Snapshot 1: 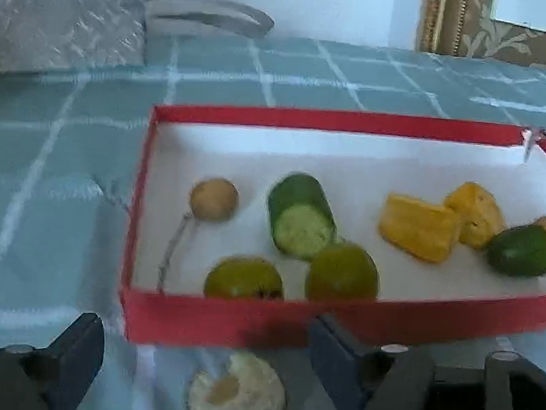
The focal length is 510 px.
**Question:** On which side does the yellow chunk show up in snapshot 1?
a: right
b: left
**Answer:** a: right

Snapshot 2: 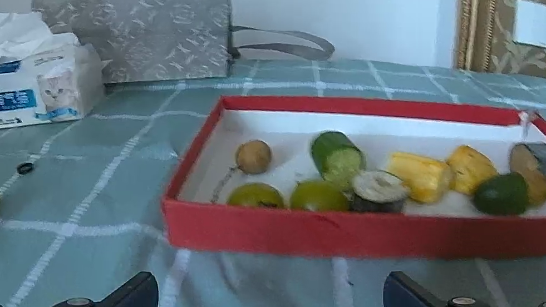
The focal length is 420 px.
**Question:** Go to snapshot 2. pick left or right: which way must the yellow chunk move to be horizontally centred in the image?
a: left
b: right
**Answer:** a: left

